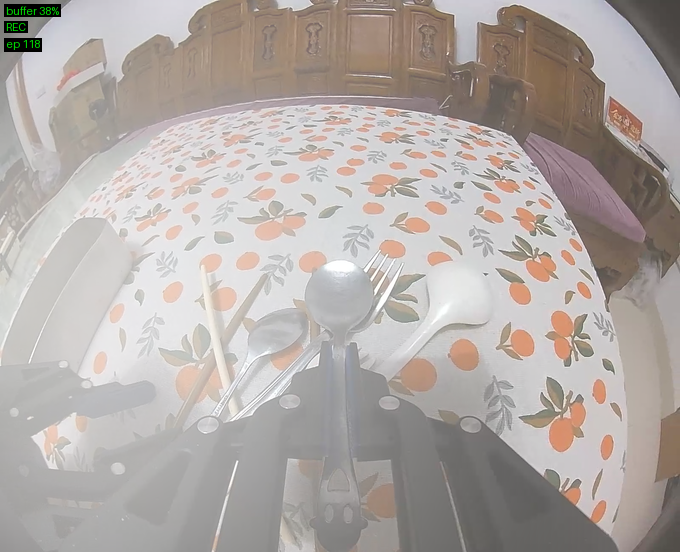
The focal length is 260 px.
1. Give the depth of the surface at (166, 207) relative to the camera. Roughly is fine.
Approximately 26 centimeters.
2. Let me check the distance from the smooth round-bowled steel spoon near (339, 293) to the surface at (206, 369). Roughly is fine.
Approximately 10 centimeters.
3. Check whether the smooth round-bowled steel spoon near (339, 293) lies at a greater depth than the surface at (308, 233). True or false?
False.
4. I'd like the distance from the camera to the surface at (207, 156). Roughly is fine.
Approximately 34 centimeters.
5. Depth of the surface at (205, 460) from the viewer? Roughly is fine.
Approximately 5 centimeters.
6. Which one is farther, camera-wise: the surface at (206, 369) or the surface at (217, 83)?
The surface at (217, 83).
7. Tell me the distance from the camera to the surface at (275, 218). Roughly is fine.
Approximately 23 centimeters.
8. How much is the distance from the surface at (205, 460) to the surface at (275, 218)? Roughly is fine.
Approximately 21 centimeters.
